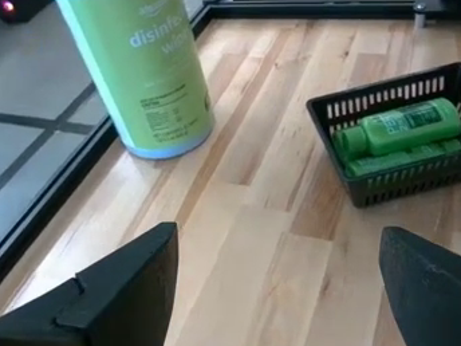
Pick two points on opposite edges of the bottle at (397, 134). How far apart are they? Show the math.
Physical size: about 3.7 cm
Edge pixels: (391, 110), (402, 150)
Size in the image = sqrt((402 - 391)^2 + (150 - 110)^2) = 41 px
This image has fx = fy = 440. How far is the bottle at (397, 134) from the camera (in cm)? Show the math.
Depth = focal length * physical size / size in the image = 440 * 3.7 / 41 = 39.7 cm
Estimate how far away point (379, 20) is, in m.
0.60
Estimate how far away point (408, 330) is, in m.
0.09
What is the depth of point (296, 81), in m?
0.53
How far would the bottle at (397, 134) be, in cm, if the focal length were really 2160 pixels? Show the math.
Depth = focal length * physical size / size in the image = 2160 * 3.7 / 41 = 194.9 cm
